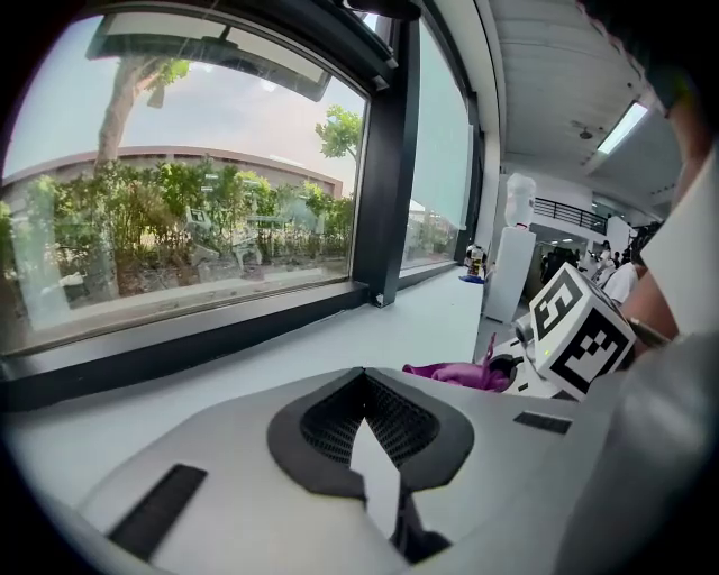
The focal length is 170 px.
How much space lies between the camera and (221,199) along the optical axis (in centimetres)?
22.0

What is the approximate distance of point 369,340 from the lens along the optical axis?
12.18 inches

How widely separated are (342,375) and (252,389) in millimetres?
169

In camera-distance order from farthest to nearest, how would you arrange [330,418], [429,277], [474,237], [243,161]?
[474,237]
[429,277]
[243,161]
[330,418]

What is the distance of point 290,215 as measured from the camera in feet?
1.070

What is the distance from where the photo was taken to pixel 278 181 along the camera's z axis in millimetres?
283

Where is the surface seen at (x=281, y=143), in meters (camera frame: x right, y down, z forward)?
(-0.160, -0.284, 0.257)

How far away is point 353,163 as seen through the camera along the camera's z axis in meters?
0.399

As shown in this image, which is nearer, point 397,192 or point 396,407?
point 396,407

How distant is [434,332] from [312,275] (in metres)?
0.318

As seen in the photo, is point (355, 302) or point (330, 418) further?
point (355, 302)

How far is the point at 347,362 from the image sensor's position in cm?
25.1

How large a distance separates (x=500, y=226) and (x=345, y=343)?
2.816 meters

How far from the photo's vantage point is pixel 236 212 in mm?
247

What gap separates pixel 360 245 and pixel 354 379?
0.398m

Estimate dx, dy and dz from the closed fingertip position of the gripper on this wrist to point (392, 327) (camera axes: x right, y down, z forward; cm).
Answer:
(5.9, 3.7, 25.3)

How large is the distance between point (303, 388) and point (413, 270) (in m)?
0.767

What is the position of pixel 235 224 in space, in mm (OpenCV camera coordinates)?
(-225, -111, 250)

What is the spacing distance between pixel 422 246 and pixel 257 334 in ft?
2.869

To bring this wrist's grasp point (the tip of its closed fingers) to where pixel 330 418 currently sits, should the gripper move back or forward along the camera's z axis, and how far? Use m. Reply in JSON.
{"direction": "back", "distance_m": 0.039}

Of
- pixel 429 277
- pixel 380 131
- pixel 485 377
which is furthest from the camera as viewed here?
pixel 429 277

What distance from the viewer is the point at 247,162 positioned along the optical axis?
22.8 centimetres

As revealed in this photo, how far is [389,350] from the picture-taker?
0.943 feet

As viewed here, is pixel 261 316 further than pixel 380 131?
No

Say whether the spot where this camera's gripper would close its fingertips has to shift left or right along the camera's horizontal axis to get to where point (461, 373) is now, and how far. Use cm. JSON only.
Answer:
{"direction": "right", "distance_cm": 10.5}

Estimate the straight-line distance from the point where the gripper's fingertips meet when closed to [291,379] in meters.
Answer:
0.156

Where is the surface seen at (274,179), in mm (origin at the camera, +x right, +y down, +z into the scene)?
(-170, -210, 277)
